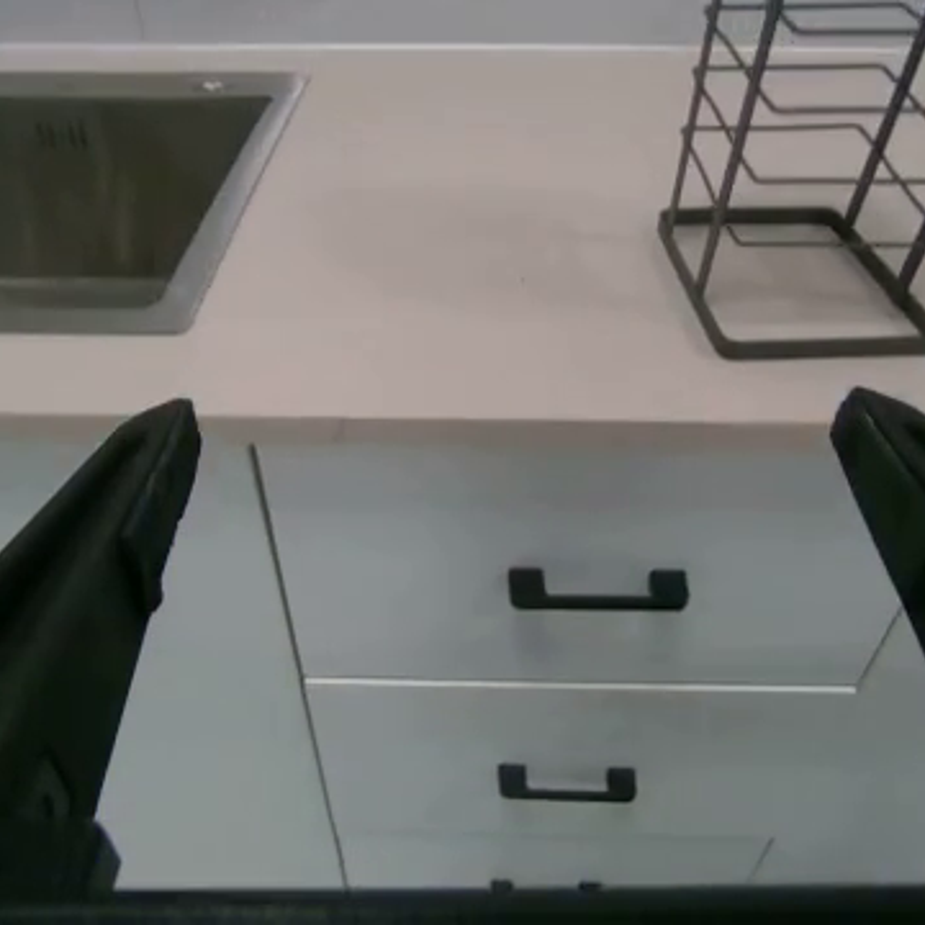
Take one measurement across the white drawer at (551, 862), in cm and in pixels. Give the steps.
True size ≈ 35.4 cm
Edge pixels: (345, 862), (759, 862)
Apparent size = 759 − 345 = 414 px
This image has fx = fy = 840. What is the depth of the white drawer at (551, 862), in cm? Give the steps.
Distance from the camera = focal length × true size ÷ apparent size = 840 × 35.4 ÷ 414 = 71.8 cm
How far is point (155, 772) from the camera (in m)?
0.606
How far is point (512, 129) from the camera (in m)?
0.648
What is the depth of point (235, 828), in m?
0.669
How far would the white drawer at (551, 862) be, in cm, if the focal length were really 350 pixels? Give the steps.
Distance from the camera = focal length × true size ÷ apparent size = 350 × 35.4 ÷ 414 = 29.9 cm
